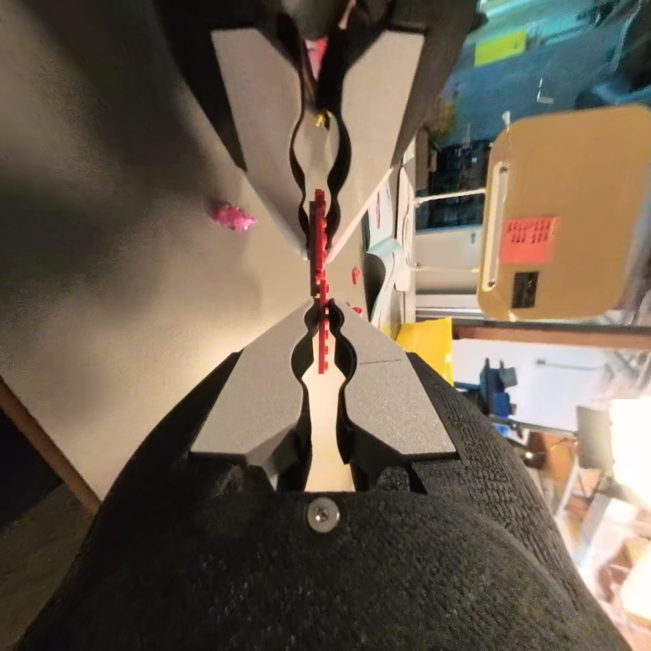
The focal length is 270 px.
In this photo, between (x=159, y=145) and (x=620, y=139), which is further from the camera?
(x=620, y=139)

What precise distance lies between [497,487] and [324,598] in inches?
1.61

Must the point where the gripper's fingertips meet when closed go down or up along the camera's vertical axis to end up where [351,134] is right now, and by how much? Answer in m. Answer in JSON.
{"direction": "up", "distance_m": 0.059}

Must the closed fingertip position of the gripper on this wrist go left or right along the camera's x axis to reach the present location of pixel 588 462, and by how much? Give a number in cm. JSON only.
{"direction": "right", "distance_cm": 74.5}

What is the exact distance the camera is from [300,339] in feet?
0.335

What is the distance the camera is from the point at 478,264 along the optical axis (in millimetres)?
3812

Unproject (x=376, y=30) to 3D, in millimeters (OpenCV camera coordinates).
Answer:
(16, -91, 84)

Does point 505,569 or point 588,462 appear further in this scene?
point 588,462

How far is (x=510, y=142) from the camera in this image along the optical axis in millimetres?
452

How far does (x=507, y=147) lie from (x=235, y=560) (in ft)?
2.026

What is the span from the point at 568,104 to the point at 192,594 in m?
6.445

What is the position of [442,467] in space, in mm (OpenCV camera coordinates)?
(26, 32, 62)

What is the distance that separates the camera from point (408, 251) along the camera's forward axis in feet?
1.965

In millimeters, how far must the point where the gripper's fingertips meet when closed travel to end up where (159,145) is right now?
100

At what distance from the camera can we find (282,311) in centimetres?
20.3

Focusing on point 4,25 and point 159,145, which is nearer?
point 4,25

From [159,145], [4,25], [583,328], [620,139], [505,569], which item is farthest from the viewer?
[583,328]

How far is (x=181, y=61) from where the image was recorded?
8.4 cm

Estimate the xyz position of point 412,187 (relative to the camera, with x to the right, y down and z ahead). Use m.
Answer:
(0.196, -0.311, 0.617)

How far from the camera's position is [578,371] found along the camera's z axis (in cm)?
432.8

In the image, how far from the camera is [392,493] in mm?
53

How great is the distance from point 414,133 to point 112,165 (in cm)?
11.4

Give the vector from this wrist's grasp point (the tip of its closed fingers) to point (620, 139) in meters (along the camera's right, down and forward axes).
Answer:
(0.464, -0.278, 0.276)

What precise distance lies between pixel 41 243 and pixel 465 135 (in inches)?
227.41

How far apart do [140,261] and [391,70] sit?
115 mm

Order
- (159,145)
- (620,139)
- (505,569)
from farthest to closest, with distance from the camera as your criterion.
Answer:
(620,139), (159,145), (505,569)

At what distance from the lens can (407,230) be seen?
0.566m
